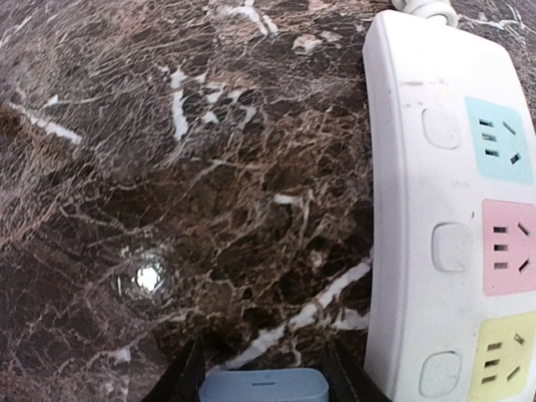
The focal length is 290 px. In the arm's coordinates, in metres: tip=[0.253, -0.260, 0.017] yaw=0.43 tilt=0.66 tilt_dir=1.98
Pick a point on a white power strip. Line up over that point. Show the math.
White power strip: at (410, 209)
Spot straight below the gripper: (267, 349)
Offset right in the picture ≈ 0.044 m
Offset up in the picture ≈ 0.046 m
Picture right, in the arm's axes = (cos(yaw), sin(yaw)) = (cos(0.43), sin(0.43)) = (0.909, 0.417)
Picture up, in the arm's axes = (-sin(yaw), cos(yaw)) = (-0.417, 0.909)
Move = offset right · picture right + offset up · picture up = 0.044 · (0.909, 0.417) + 0.046 · (-0.417, 0.909) = (0.021, 0.060) m
New position = tip + move = (0.253, -0.260) + (0.021, 0.060) = (0.274, -0.200) m
Length of the move = √(0.021² + 0.060²) = 0.064 m
Lined up before the move (within 0.02 m)? 0.064 ≥ 0.02, so no
